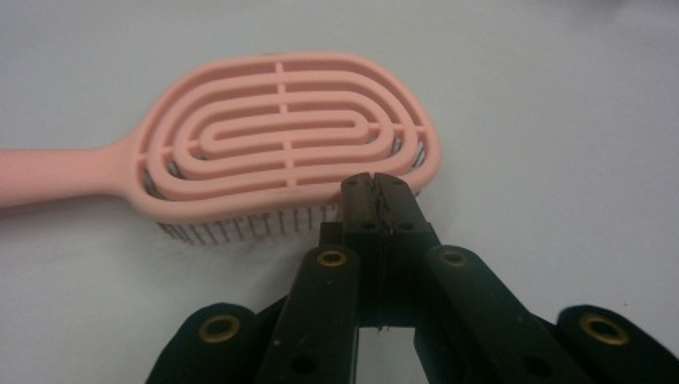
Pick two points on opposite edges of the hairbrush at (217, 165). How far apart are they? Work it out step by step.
Real span ≈ 6.4 cm
Edge pixels: (200, 67), (230, 239)
Apparent span = √((230 − 200)² + (239 − 67)²) = 175 px
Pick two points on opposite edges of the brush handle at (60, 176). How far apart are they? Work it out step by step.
Real span ≈ 1.8 cm
Edge pixels: (59, 150), (62, 198)
Apparent span = √((62 − 59)² + (198 − 150)²) = 48 px
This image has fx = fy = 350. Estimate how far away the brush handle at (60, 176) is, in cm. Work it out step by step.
Depth = focal length × real span ÷ apparent span = 350 × 1.8 ÷ 48 = 13.1 cm
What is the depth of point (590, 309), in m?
0.060
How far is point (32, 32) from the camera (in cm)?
20.6
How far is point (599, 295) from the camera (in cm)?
13.1
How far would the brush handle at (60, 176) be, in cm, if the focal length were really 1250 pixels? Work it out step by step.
Depth = focal length × real span ÷ apparent span = 1250 × 1.8 ÷ 48 = 46.9 cm
